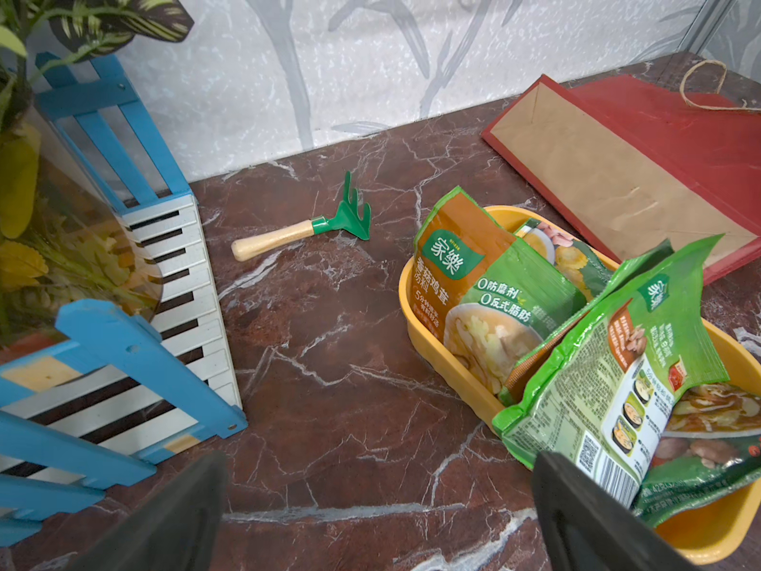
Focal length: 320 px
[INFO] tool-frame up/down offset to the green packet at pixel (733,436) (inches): down: 2.7
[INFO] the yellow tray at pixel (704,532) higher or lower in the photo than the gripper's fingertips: lower
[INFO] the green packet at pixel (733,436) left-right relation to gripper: right
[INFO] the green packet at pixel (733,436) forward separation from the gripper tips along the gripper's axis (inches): 2.7
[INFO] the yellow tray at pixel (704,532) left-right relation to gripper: right
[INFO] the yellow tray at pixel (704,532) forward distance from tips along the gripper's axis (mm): 37
